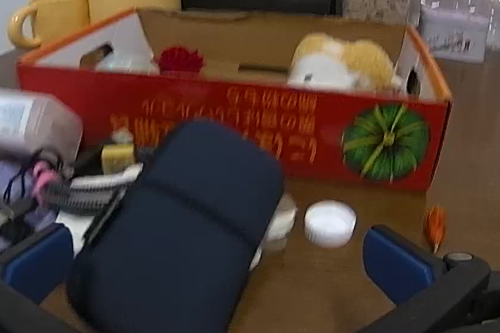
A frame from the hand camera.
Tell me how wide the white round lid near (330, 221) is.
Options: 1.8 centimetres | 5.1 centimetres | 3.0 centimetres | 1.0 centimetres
3.0 centimetres
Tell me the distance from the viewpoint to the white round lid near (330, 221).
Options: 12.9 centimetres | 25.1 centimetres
25.1 centimetres
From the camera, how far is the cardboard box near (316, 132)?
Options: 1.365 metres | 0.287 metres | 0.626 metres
0.287 metres
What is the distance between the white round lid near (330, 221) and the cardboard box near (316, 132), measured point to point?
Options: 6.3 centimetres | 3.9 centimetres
6.3 centimetres
